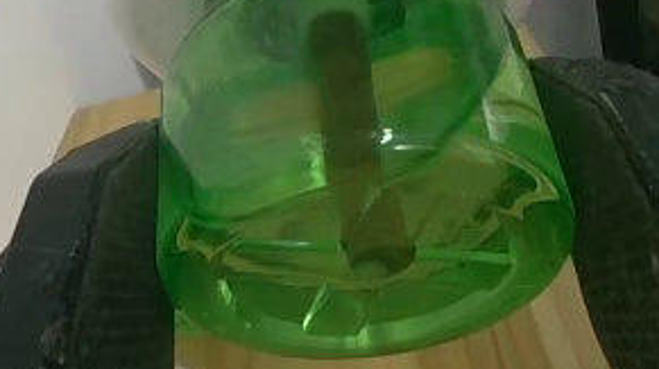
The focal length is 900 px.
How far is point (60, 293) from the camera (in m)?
0.067
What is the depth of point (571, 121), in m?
0.087
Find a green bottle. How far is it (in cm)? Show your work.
Location: (363, 191)
Edges: (161, 147), (553, 147)
Size in the image = 553 - 161 = 392 px
Actual size ≈ 4.0 cm
Depth = focal length * actual size / size in the image = 900 * 4.0 / 392 = 9.2 cm
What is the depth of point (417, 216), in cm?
8.8
